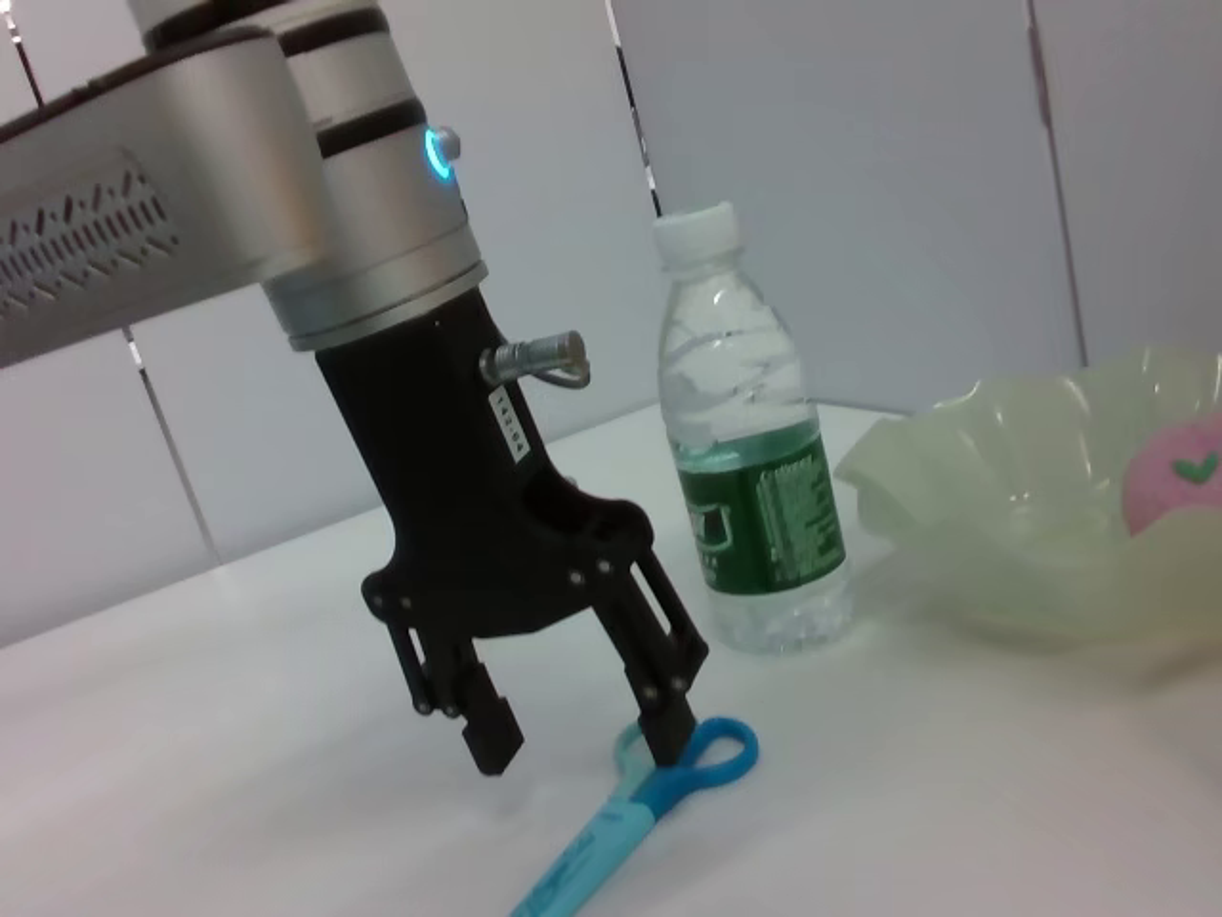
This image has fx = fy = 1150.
### Looking at the bottle, how wide is it in cm? Roughly is fine. Just the number.
6

